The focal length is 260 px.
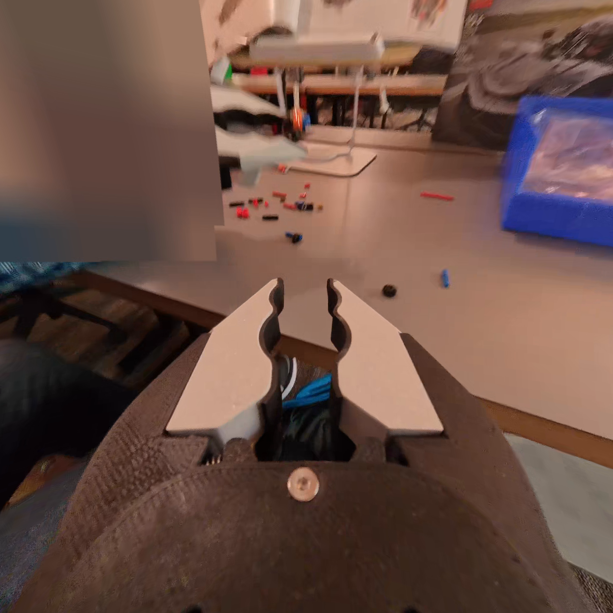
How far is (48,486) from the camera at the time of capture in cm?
28.4

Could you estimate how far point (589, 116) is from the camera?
1.255 feet

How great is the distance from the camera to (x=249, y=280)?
267mm

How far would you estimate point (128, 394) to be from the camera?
47.6 cm

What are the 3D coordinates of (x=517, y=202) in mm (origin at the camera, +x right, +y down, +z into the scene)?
(238, -117, 290)

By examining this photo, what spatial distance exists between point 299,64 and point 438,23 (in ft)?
0.690

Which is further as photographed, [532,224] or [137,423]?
[532,224]

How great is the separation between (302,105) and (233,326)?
3312 millimetres

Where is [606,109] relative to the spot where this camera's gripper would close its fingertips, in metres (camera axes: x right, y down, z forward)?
(0.460, -0.287, 0.242)

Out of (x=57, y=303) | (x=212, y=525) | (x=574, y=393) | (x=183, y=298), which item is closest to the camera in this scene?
(x=212, y=525)

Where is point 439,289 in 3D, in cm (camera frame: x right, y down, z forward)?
(13.0, -1.7, 25.0)

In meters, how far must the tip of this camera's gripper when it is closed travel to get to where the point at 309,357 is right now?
0.087

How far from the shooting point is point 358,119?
425.1cm

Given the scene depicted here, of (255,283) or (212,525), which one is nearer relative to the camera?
(212,525)

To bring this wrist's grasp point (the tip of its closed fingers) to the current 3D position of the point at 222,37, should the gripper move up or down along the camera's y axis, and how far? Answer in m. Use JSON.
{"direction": "up", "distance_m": 0.442}

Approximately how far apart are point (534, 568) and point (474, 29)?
30.29 inches

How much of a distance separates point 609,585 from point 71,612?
1121 mm

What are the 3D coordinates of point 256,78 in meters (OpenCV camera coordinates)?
(-0.382, -1.734, 1.952)

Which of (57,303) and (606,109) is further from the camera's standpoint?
(57,303)

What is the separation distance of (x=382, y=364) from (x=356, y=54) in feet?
1.689

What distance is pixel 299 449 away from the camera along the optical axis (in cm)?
68.2

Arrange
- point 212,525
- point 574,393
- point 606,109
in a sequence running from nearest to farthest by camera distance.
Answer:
point 212,525 → point 574,393 → point 606,109

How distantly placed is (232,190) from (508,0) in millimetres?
574

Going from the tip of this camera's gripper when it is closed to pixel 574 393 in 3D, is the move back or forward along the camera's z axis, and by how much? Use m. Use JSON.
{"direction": "forward", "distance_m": 0.021}

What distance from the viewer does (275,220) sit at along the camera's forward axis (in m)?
0.360

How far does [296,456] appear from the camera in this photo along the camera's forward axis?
0.623 m

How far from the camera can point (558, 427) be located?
0.528 ft
